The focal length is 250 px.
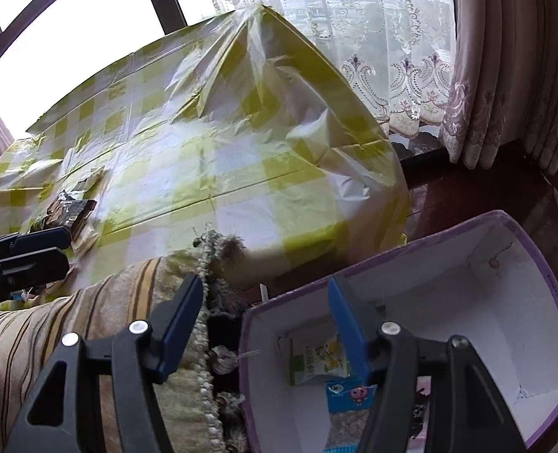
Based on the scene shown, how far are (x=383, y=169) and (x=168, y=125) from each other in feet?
1.212

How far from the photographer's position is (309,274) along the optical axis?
221mm

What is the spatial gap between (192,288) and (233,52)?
34.6 cm

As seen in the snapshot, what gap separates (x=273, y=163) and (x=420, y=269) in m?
0.204

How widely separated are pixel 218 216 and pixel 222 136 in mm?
145

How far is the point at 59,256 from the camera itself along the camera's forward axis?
0.099m

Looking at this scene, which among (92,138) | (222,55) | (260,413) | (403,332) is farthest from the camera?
(92,138)

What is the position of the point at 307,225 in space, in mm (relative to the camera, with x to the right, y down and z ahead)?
(24, -1, 215)

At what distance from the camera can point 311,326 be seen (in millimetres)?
272

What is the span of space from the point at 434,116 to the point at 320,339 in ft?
3.666

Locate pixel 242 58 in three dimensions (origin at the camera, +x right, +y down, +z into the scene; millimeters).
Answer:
(-50, -239, 296)

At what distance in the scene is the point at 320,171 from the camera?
0.247 meters

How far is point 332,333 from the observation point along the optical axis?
262mm

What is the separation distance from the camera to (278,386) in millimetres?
228

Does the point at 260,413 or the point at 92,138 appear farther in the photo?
the point at 92,138

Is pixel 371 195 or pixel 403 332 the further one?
pixel 371 195

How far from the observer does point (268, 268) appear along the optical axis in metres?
0.214

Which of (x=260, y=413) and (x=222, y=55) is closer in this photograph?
(x=260, y=413)

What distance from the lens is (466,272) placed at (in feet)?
0.909

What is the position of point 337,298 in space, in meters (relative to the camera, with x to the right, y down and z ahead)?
(0.026, 0.032, 0.105)

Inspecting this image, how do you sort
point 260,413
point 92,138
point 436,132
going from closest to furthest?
point 260,413, point 92,138, point 436,132

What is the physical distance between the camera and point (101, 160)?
408 mm

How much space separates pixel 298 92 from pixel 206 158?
0.144m
